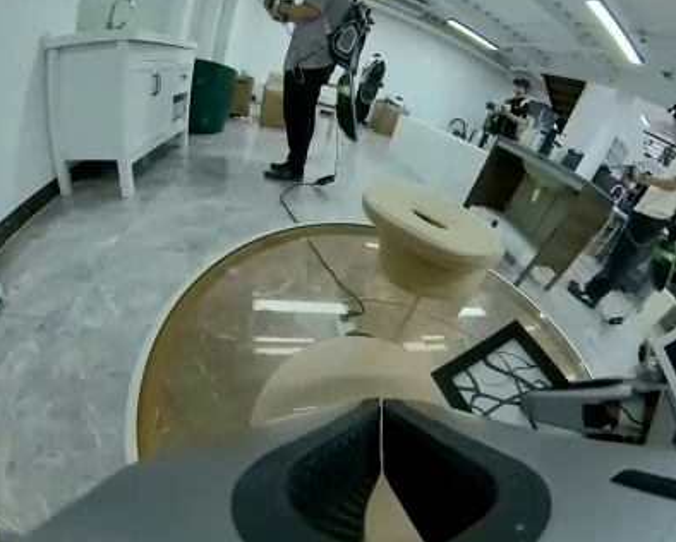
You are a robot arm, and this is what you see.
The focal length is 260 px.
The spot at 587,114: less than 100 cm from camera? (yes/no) no
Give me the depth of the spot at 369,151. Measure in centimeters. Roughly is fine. about 330 cm
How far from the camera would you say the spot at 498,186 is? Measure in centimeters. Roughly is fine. about 178 cm
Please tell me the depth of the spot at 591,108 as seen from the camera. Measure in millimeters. about 2998 mm
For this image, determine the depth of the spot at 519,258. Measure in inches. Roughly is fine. about 73 in
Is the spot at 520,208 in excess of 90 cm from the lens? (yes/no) yes
